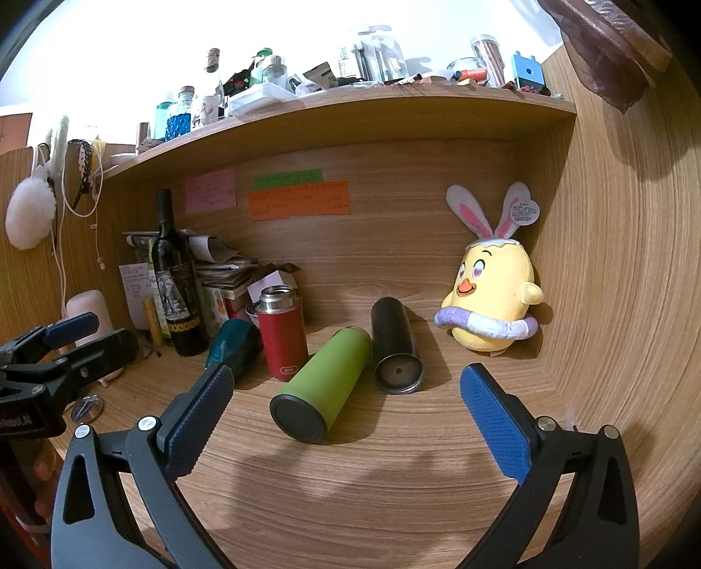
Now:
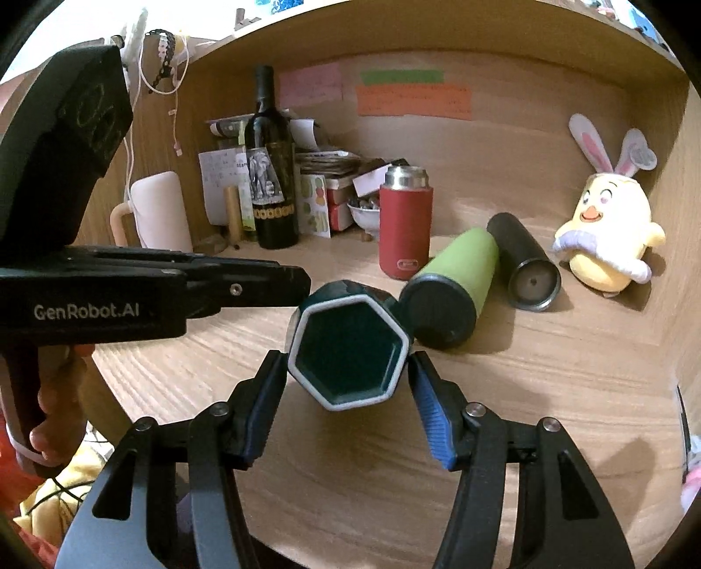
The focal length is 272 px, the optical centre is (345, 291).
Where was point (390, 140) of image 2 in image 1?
[280, 243]
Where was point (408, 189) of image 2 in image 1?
[279, 312]
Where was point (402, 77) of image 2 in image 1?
[286, 180]
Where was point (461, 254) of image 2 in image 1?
[317, 368]
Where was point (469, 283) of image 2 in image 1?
[317, 399]
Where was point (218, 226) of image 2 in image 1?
[142, 330]
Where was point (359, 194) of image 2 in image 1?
[254, 300]
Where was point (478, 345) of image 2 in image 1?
[342, 435]
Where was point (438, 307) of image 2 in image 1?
[296, 416]
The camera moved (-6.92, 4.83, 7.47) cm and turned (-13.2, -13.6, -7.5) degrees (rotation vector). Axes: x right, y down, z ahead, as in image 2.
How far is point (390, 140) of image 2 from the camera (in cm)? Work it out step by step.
Match in image 1: (280, 243)
Lens distortion: too large to triangulate
Depth by eye ≈ 43.8 cm
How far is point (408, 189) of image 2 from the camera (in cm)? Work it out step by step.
Match in image 1: (279, 312)
Lens distortion: too large to triangulate
Depth by eye ≈ 26.4 cm
